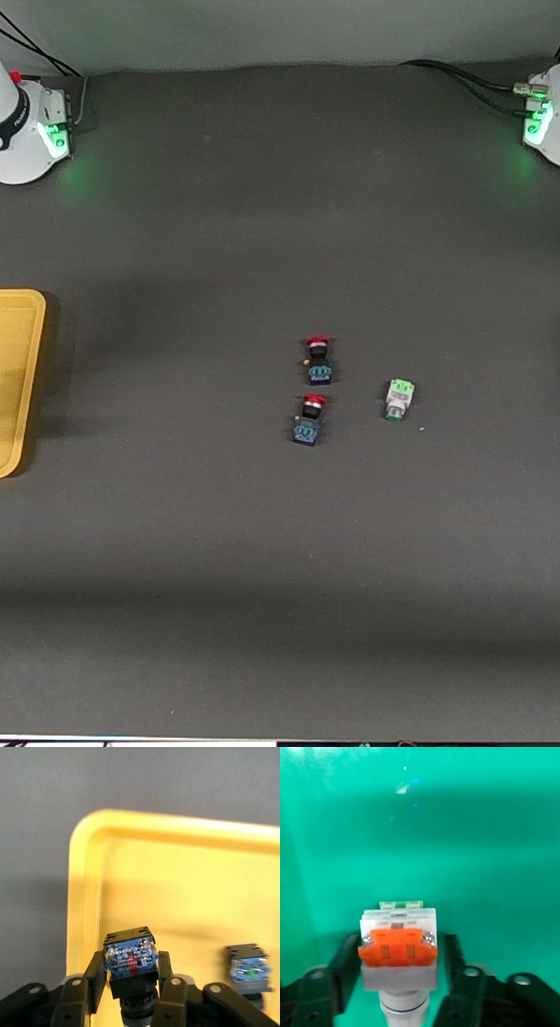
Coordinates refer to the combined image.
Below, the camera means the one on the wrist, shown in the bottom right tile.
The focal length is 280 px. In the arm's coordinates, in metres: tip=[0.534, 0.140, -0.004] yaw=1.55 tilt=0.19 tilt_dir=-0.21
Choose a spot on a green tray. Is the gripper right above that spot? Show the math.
Green tray: pixel (513, 823)
Spot straight below the gripper: (402, 962)
Offset right in the image: about 0.058 m
Offset up in the image: about 0.080 m
Image right, in the arm's axes = (cos(yaw), sin(yaw)) = (cos(1.55), sin(1.55)) = (0.021, 1.000)
Image up, in the arm's axes = (-sin(yaw), cos(yaw)) = (-1.000, 0.021)
Move = offset right * image right + offset up * image up = 0.058 * (0.021, 1.000) + 0.080 * (-1.000, 0.021) = (-0.079, 0.060) m
Goal = tip + move = (0.534, 0.140) + (-0.079, 0.060) = (0.455, 0.200) m
Distance to move = sqrt((-0.079)^2 + 0.060^2) = 0.099 m
Lined up (within 0.02 m)? 0.099 >= 0.02, so no
